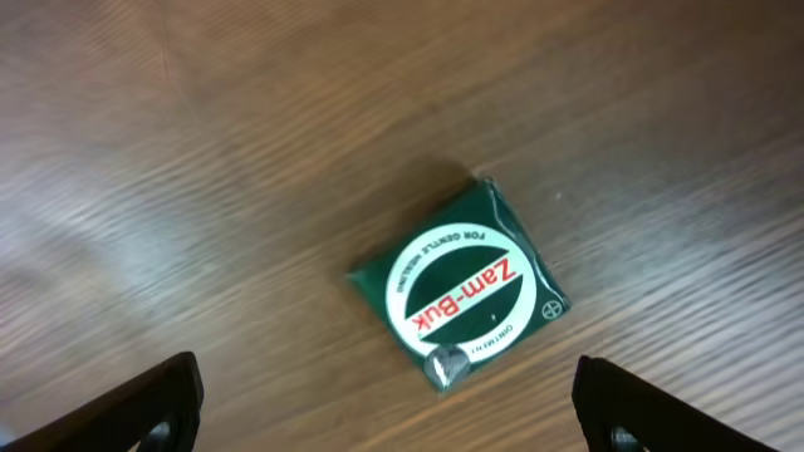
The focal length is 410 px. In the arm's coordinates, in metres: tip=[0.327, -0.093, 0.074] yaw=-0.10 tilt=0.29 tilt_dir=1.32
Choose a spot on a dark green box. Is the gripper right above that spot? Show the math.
Dark green box: pixel (461, 293)
Going straight down, the gripper lands at: (391, 293)
Error right in the image ≈ 0.027 m
Error up in the image ≈ 0.001 m
Image right, in the arm's axes = (cos(yaw), sin(yaw)) = (cos(-0.10), sin(-0.10)) = (0.995, -0.100)
Image up, in the arm's axes = (-sin(yaw), cos(yaw)) = (0.100, 0.995)
Move = error right * image right + error up * image up = 0.027 * (0.995, -0.100) + 0.001 * (0.100, 0.995) = (0.027, -0.002) m
Goal = tip + move = (0.327, -0.093) + (0.027, -0.002) = (0.354, -0.095) m
Length of the move = sqrt(0.027^2 + (-0.002)^2) = 0.027 m
Lined up (within 0.02 m)? 0.027 >= 0.02, so no
